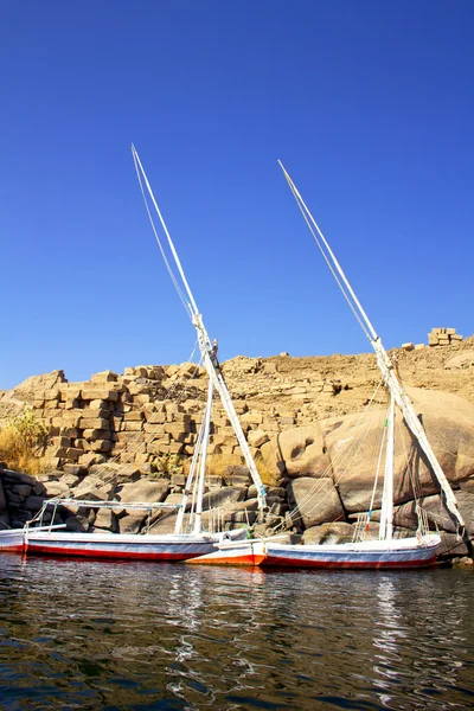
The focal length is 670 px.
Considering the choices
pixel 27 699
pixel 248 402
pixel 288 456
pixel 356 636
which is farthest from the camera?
pixel 248 402

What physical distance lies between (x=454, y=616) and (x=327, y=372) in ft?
124

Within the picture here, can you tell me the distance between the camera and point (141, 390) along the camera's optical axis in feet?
103

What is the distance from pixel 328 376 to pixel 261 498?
2579 centimetres

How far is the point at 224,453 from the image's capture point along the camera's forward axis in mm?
27797

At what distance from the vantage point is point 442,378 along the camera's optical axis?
1581 inches

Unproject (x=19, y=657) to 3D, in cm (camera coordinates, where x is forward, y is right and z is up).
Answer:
(827, -268, -371)

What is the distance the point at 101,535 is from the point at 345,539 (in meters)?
8.62

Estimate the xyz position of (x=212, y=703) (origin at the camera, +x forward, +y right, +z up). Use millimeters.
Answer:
(6824, -247, -3532)

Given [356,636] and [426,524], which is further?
[426,524]

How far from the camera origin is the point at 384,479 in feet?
75.7

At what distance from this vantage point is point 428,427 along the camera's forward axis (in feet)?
83.6

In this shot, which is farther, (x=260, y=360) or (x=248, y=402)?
(x=260, y=360)

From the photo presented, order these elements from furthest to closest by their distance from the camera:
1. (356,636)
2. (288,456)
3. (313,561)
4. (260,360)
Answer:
(260,360) → (288,456) → (313,561) → (356,636)

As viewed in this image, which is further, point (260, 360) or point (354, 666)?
point (260, 360)

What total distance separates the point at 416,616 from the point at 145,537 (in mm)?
10400

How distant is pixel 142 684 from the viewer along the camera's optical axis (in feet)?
24.2

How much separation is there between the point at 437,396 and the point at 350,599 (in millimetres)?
14955

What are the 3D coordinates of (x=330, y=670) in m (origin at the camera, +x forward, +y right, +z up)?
(8.25, 1.14, -3.86)

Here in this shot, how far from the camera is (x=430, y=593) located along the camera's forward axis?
1623 cm

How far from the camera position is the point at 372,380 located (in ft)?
129

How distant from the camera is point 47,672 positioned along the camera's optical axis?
25.2 feet

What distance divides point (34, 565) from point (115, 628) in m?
9.01
